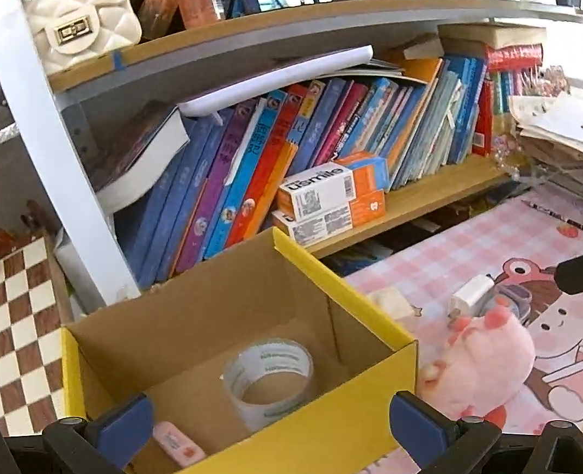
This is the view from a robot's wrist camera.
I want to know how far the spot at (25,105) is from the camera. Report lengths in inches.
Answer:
Roughly 11.4 in.
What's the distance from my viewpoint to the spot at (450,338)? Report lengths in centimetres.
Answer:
Somewhere near 37.1 cm.
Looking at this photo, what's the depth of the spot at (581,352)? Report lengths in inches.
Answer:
Approximately 12.8 in.
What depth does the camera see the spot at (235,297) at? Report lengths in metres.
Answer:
The depth is 0.416 m.
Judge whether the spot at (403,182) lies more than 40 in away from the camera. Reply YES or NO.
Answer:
NO
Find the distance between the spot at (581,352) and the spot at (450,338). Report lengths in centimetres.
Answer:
~14.9 cm
